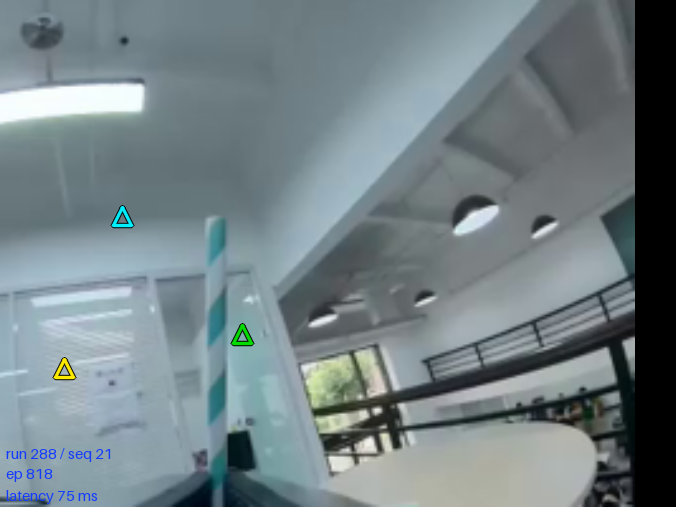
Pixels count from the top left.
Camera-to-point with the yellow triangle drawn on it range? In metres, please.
1.46 m.
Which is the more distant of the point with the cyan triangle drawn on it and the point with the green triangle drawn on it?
The point with the green triangle drawn on it.
